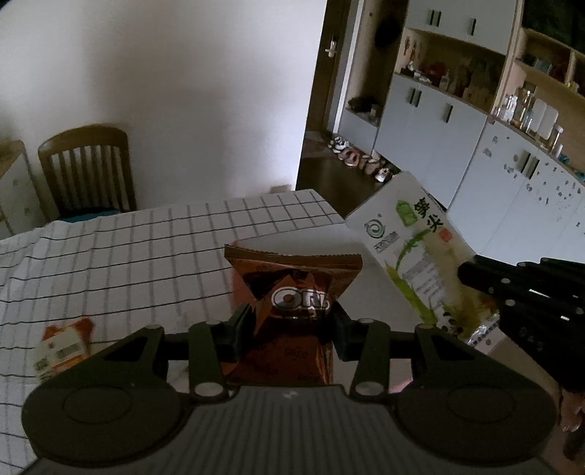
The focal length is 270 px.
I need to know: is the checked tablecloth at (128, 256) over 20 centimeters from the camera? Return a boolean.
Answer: true
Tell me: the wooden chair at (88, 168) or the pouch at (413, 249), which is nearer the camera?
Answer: The pouch.
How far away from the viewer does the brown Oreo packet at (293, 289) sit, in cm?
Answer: Looks like 12.9 centimeters.
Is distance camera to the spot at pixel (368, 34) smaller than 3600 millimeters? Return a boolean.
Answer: true
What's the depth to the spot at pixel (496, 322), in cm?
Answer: That's 16.0 centimeters.
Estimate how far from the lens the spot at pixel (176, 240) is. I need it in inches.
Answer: 17.7 inches or so.
